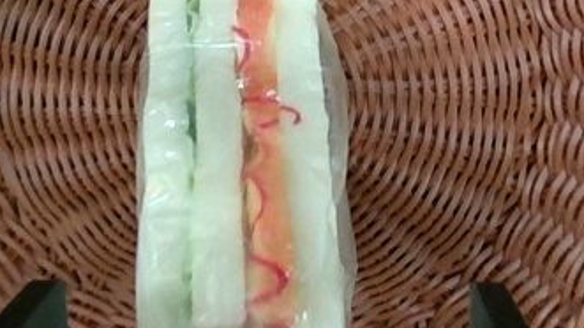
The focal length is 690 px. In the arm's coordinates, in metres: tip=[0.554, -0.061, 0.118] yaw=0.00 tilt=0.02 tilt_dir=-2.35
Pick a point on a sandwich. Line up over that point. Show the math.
Sandwich: pixel (240, 171)
Spot straight below the gripper: (273, 293)
Error right in the image ~ -0.008 m
Error up in the image ~ 0.026 m
Image right, in the arm's axes = (cos(yaw), sin(yaw)) = (cos(0.00), sin(0.00)) = (1.000, 0.000)
Image up, in the arm's axes = (-sin(yaw), cos(yaw)) = (0.000, 1.000)
Move = error right * image right + error up * image up = -0.008 * (1.000, 0.000) + 0.026 * (0.000, 1.000) = (-0.008, 0.026) m
Goal = tip + move = (0.554, -0.061) + (-0.008, 0.026) = (0.546, -0.035) m
Distance to move = sqrt((-0.008)**2 + 0.026**2) = 0.027 m
Lined up before moving (within 0.02 m)? 0.027 >= 0.02, so no
